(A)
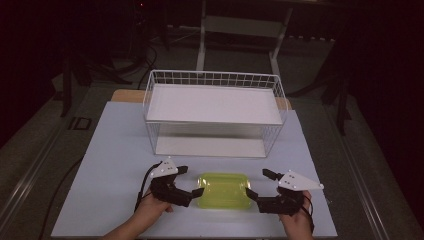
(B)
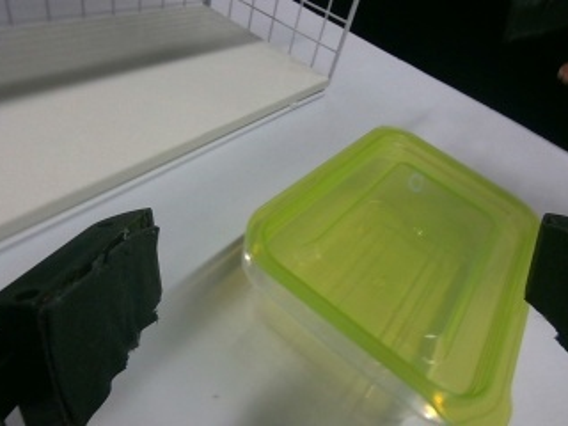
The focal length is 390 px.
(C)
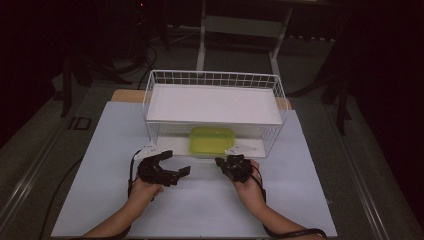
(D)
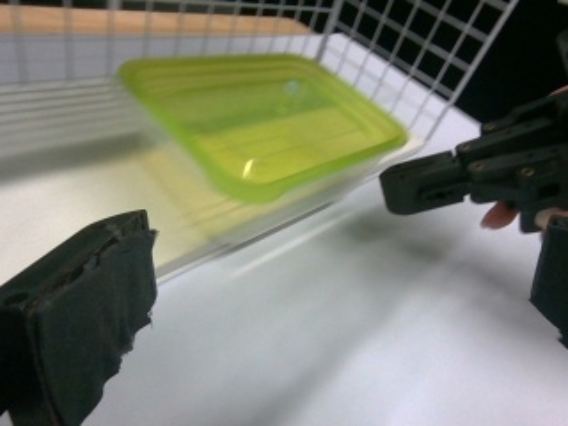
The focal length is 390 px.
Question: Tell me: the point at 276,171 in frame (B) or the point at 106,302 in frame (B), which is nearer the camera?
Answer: the point at 106,302 in frame (B)

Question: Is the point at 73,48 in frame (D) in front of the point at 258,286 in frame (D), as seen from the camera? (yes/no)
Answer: no

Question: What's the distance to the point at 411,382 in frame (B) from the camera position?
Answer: 0.125 m

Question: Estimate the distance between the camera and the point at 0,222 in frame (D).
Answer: 0.171 m

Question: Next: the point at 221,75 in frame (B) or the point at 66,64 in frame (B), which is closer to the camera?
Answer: the point at 66,64 in frame (B)

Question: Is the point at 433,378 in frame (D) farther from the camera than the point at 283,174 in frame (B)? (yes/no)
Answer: no

